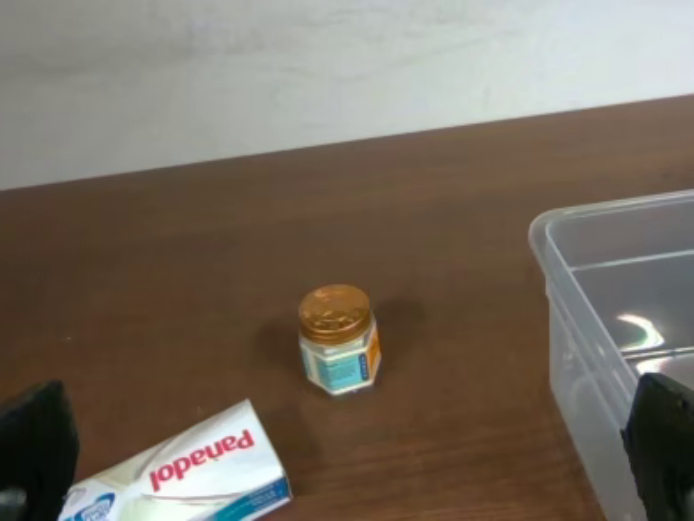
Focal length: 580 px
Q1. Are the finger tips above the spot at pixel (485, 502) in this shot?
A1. yes

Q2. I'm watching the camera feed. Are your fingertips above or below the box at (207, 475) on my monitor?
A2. above

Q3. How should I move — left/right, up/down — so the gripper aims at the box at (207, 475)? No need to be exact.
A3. 7 cm left / 15 cm down

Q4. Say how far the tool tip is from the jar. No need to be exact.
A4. around 22 cm

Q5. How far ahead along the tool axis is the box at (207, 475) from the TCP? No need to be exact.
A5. around 11 cm

